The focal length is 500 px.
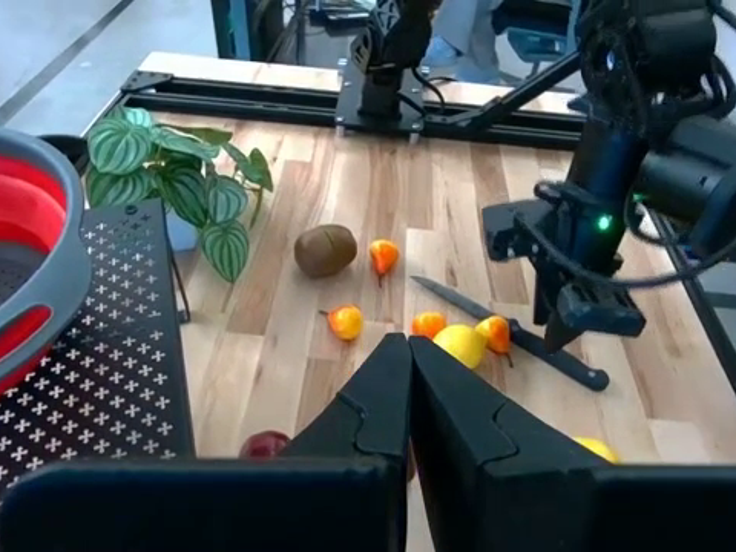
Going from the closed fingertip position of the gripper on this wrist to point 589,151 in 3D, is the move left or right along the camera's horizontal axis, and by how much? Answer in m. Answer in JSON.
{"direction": "right", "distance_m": 0.158}

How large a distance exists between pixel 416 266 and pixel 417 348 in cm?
45.5

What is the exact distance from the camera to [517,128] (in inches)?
29.13

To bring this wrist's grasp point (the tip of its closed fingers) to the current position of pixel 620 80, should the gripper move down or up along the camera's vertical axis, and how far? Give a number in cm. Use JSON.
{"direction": "up", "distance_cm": 15.2}

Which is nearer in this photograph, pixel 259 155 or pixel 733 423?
pixel 733 423

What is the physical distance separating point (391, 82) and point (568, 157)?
279 millimetres

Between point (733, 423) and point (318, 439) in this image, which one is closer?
point (318, 439)

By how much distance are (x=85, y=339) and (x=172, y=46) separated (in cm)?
291.7

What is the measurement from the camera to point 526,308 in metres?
0.521

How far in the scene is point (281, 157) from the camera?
0.670m

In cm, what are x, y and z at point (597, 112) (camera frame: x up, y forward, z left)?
(11.9, 36.3, -16.8)

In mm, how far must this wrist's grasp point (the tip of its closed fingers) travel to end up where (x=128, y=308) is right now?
262

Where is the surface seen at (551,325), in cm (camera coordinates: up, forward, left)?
(-4.4, 43.5, -16.1)

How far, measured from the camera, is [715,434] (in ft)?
1.429

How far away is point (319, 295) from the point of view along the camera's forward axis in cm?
51.3

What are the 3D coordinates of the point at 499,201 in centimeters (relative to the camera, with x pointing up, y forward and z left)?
(9.6, 64.3, -16.9)

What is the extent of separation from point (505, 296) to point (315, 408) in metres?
0.237

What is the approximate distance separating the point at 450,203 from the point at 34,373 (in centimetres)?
48.3

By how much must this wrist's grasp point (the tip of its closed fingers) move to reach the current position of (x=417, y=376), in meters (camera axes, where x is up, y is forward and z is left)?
(0.002, -0.021, 0.000)

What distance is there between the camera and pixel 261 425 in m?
0.412

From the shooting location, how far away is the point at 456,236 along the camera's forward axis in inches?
23.22

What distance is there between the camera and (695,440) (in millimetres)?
429

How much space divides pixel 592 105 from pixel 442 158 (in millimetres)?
339

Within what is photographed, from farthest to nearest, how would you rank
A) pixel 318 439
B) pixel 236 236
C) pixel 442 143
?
pixel 442 143 > pixel 236 236 > pixel 318 439

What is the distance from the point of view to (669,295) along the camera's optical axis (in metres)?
0.549

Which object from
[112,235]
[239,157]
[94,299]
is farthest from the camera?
[239,157]
